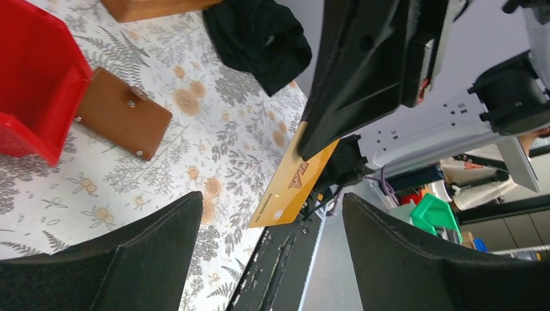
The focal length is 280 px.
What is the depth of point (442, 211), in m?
0.86
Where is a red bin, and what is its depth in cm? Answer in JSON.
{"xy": [45, 68], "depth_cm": 29.1}
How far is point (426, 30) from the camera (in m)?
0.16
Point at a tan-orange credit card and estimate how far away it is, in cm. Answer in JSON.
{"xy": [294, 178], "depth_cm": 20.2}
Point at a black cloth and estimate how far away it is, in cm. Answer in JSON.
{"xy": [255, 27], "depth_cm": 58.3}
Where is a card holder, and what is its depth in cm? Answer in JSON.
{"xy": [119, 113], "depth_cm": 33.3}
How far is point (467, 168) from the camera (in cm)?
123.6
